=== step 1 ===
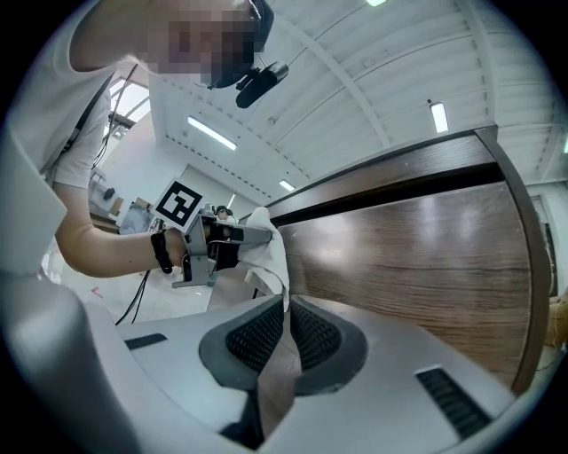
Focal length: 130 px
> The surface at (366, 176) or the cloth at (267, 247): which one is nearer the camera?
It's the surface at (366, 176).
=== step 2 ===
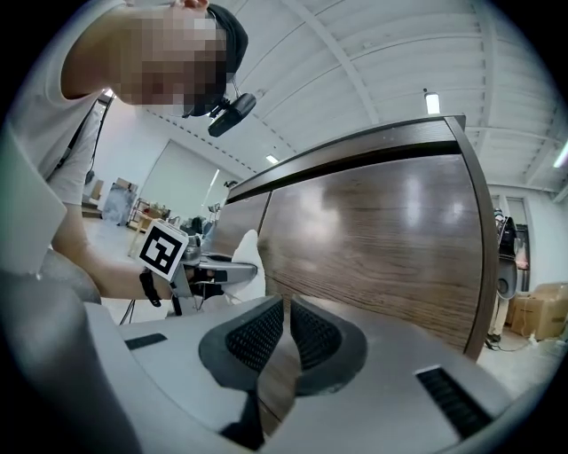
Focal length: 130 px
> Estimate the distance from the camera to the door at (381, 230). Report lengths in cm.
Close to 14.3 centimetres.
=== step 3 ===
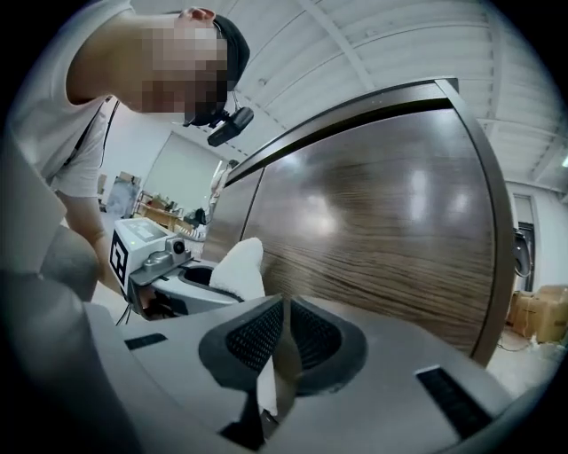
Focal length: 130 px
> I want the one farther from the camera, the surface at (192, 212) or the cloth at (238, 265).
The surface at (192, 212) is farther.
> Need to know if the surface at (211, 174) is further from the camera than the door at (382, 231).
yes
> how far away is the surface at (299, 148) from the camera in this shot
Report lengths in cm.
Close to 27.2 centimetres.
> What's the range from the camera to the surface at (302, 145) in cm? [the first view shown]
Roughly 248.0 centimetres from the viewpoint.
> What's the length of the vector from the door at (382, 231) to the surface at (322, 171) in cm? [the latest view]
About 11.9 centimetres apart.
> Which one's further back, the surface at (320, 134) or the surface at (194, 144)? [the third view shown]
The surface at (194, 144), it's more distant.
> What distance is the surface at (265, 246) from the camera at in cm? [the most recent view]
Depth: 23.1 centimetres.
